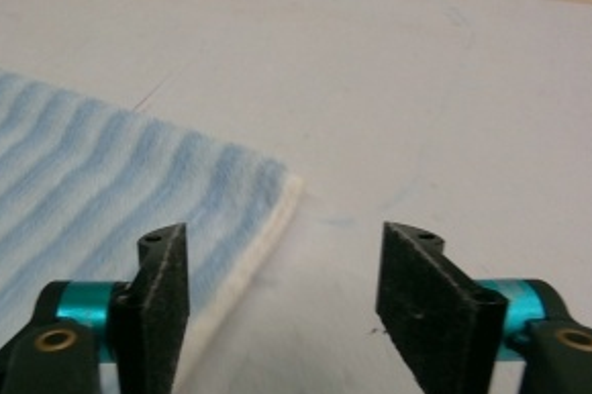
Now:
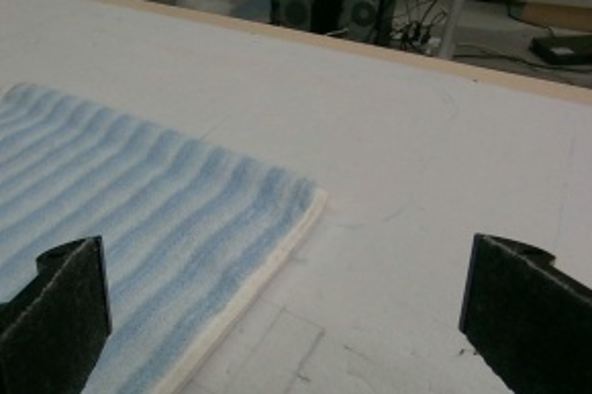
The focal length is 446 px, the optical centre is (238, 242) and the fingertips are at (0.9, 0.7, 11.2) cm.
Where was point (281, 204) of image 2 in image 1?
[239, 200]
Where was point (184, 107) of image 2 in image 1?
[112, 64]
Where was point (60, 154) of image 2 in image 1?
out of view
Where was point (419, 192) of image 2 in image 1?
[427, 163]
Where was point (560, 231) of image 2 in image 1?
out of view
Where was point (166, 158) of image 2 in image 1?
[86, 141]
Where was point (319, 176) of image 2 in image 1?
[292, 151]
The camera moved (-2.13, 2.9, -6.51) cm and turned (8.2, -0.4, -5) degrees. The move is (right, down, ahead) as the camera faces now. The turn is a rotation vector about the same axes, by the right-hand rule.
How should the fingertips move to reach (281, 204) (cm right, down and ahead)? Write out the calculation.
Match in image 1: (239, 200)
Lens distortion: small
With the camera's turn undone = (239, 200) rotated by (-8.2, 0.4, 5) degrees = (243, 264)
Shift in y = 264 − 204 = 60 px
Pixels from centre = 264 − 242 = 22 px
Depth = (focal length × move down − pixels from centre × move ahead) / shift = (446 × 2.9 − 22 × (-6.51)) / 60 = (1293.4 − (-143.22)) / 60 = 1436.62 / 60 = 23.9 cm
Right of the camera = (x − centre x) × depth / focal length = (281 − 238) × 23.9 / 446 = 2.3 cm
Down from the camera = (y − centre y) × depth / focal length = (204 − 242) × 23.9 / 446 = -2.0 cm
From the fingertips = (right, down, depth) − fingertips = (2.3, -2.0, 23.9) − (0.9, 0.7, 11.2) = (1.4, -2.7, 12.7) cm
Between the fingers? no
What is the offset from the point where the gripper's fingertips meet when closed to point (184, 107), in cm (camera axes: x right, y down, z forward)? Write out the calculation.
Match in image 1: (112, 64)
Lens distortion: small
With the camera's turn undone = (112, 64) rotated by (-8.2, 0.4, 5) degrees = (134, 125)
Shift in x = 134 − 184 = -50 px
Pixels from centre = 134 − 238 = -104 px
Depth = (focal length × move right − pixels from centre × move ahead) / shift = (446 × (-2.13) − (-104) × (-6.51)) / (-50) = (-949.98 − 677.04) / (-50) = -1627.02 / (-50) = 32.5 cm
Right of the camera = (x − centre x) × depth / focal length = (184 − 238) × 32.5 / 446 = -3.9 cm
Down from the camera = (y − centre y) × depth / focal length = (107 − 242) × 32.5 / 446 = -9.8 cm
From the fingertips = (right, down, depth) − fingertips = (-3.9, -9.8, 32.5) − (0.9, 0.7, 11.2) = (-4.8, -10.5, 21.3) cm
Between the fingers? no
